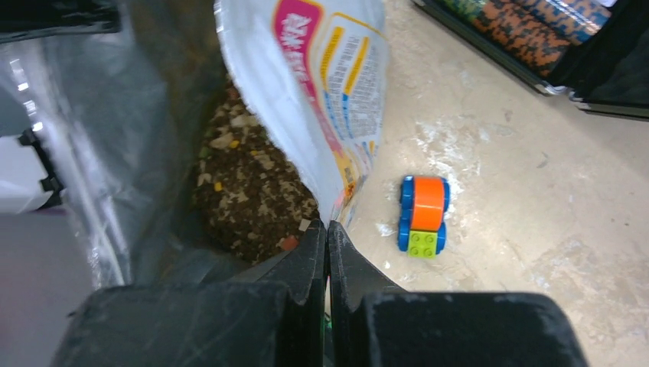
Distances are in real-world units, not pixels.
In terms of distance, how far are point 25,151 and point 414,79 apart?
1.365 feet

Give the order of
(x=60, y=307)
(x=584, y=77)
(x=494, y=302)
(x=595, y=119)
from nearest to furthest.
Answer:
1. (x=494, y=302)
2. (x=584, y=77)
3. (x=595, y=119)
4. (x=60, y=307)

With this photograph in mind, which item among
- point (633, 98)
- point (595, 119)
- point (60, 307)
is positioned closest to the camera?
point (633, 98)

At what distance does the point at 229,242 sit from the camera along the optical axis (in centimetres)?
43.2

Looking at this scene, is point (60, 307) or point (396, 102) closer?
point (396, 102)

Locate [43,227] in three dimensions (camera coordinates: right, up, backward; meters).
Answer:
(-0.439, -0.060, -0.501)

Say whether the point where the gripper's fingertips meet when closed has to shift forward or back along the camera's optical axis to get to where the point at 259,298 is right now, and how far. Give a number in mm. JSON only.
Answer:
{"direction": "back", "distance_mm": 115}

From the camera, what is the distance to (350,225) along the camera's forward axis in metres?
0.439

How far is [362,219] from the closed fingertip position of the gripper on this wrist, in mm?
292

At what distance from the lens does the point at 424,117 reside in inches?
16.23

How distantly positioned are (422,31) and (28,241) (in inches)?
25.53

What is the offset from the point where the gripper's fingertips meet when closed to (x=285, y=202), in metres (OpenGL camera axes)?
(-0.056, 0.008, -0.274)

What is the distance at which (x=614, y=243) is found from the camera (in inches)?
15.58

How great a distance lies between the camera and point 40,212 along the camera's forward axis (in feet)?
1.636

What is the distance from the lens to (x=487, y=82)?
1.305 feet

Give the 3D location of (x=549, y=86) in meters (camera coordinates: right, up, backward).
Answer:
(0.236, 0.110, -0.356)

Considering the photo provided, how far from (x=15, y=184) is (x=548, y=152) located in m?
0.557

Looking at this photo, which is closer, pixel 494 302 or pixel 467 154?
pixel 494 302

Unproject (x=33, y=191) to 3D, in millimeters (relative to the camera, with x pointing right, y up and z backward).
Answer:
(-279, -3, -307)

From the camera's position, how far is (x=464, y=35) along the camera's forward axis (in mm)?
376

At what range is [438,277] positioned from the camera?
1.412 feet

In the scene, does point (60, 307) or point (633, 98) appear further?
point (60, 307)

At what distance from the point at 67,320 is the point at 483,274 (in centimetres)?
62.0

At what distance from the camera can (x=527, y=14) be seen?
0.346 metres

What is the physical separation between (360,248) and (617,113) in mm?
306

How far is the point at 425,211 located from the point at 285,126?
0.880 ft

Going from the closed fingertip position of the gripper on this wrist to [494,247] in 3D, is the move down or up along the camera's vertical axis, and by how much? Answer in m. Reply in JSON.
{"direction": "down", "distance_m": 0.049}
